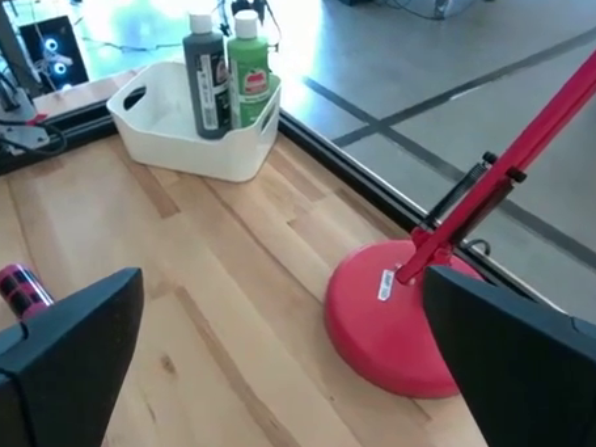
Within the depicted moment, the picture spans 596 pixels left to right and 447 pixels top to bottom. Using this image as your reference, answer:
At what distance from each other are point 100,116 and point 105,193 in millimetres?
169

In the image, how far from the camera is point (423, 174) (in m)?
1.842

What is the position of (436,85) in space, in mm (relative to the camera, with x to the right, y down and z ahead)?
(746, -747, 2376)

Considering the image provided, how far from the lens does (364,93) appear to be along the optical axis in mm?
2327

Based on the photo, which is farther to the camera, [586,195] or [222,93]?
[586,195]

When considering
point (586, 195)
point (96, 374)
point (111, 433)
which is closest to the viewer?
point (96, 374)

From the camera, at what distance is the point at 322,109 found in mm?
2212

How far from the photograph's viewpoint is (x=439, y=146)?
198.8 centimetres

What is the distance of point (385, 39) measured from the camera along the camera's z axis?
2791 millimetres

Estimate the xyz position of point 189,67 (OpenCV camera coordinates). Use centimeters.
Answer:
(-13.4, -19.2, 50.8)

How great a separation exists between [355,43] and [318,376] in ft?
9.044

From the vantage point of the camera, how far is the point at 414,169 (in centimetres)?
186.2

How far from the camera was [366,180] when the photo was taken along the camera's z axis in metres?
0.503

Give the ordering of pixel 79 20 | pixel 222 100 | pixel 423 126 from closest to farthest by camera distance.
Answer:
pixel 222 100 < pixel 423 126 < pixel 79 20

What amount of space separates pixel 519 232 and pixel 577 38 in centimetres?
181.9

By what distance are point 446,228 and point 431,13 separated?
10.488 ft

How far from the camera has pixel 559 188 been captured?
180.3cm

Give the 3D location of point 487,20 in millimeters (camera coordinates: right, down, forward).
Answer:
(1275, -1373, 2973)

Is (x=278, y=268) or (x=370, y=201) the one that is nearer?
(x=278, y=268)

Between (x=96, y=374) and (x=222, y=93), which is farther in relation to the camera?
(x=222, y=93)

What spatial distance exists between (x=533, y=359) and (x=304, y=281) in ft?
1.134

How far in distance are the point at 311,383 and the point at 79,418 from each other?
0.970 ft

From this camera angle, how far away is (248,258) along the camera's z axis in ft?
1.432
